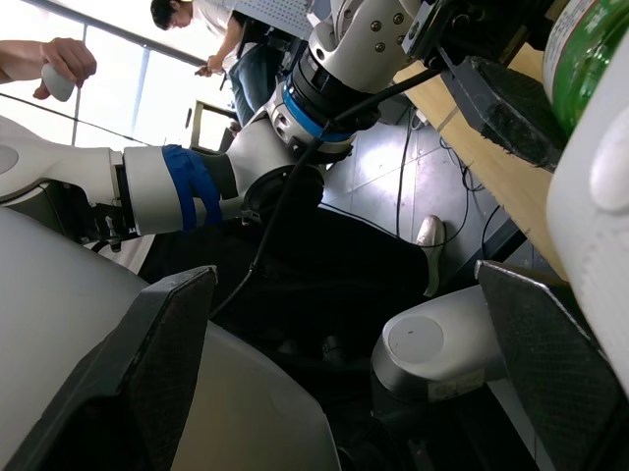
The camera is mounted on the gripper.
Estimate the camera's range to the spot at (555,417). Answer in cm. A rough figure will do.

7cm.

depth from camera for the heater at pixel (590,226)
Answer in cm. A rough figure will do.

6cm.

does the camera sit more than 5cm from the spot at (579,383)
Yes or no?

Yes.

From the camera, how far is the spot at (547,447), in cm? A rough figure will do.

7cm.

